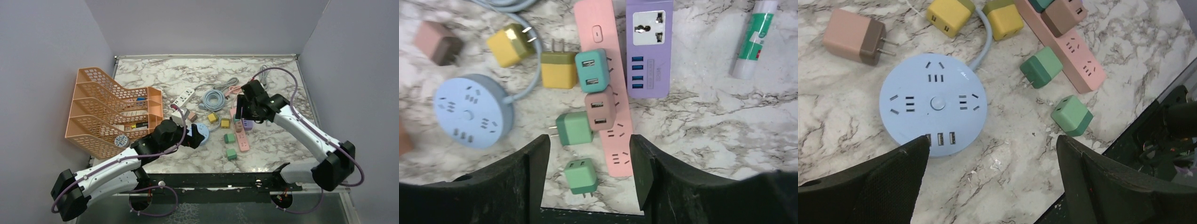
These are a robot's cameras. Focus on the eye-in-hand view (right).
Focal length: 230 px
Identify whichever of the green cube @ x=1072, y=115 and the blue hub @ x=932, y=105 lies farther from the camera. The green cube.
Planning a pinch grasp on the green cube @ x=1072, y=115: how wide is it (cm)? 5.1 cm.
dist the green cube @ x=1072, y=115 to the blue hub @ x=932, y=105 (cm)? 18.1 cm.
